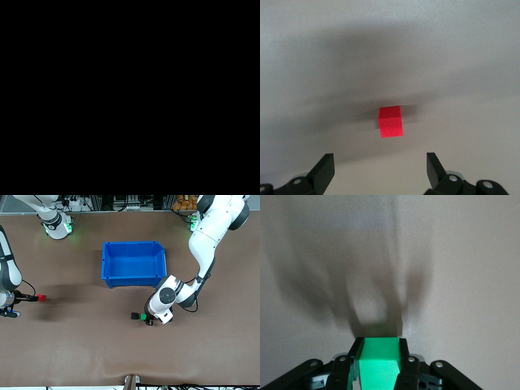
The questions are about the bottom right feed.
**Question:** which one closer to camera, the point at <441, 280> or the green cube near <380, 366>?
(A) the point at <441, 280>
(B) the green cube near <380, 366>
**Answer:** (B)

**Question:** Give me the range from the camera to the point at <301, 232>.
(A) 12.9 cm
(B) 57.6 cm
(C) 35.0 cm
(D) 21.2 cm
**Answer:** (A)

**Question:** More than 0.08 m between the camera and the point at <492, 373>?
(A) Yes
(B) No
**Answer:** (A)

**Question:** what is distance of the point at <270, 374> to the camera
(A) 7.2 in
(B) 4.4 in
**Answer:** (A)

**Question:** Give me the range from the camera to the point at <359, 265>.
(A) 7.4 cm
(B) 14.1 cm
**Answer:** (B)

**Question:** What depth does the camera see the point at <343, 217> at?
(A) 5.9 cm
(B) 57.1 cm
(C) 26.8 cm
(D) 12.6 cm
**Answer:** (D)

